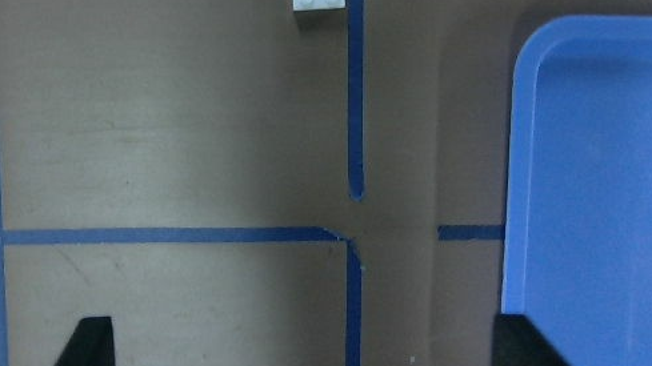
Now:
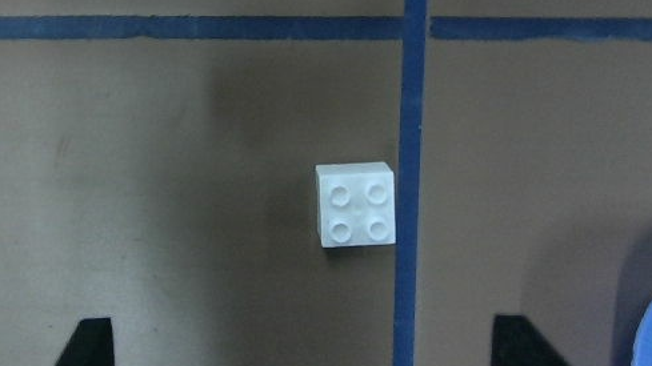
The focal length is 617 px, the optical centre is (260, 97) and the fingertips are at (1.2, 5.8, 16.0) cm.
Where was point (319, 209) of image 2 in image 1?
out of view
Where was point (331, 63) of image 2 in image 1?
out of view
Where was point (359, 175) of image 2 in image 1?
out of view
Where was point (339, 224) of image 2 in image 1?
out of view
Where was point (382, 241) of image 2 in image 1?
[335, 4]
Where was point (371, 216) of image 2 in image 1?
out of view
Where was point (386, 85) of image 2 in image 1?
out of view
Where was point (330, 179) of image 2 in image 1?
out of view
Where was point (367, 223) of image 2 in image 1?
out of view
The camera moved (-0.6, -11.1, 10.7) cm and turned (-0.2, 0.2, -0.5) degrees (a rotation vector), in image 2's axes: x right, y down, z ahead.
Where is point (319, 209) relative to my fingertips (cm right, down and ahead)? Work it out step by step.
Same point in image 1: out of view, so can't triangulate
Estimated depth ≈ 24.7 cm
Right of the camera = (x − centre x) × depth ÷ focal length = (319 − 260) × 24.7 ÷ 617 = 2.4 cm
Down from the camera = (y − centre y) × depth ÷ focal length = (209 − 97) × 24.7 ÷ 617 = 4.5 cm
From the fingertips = (right, down, depth) − fingertips = (2.4, 4.5, 24.7) − (1.2, 5.8, 16.0) = (1.2, -1.3, 8.7) cm
If I closed now, would that point be between the fingertips? no
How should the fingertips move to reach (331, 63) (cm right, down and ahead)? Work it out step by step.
Same point in image 1: out of view, so can't triangulate
Estimated depth ≈ 25.2 cm
Right of the camera = (x − centre x) × depth ÷ focal length = (331 − 260) × 25.2 ÷ 617 = 2.9 cm
Down from the camera = (y − centre y) × depth ÷ focal length = (63 − 97) × 25.2 ÷ 617 = -1.4 cm
From the fingertips = (right, down, depth) − fingertips = (2.9, -1.4, 25.2) − (1.2, 5.8, 16.0) = (1.7, -7.2, 9.2) cm
If I closed now, would that point be between the fingertips? no
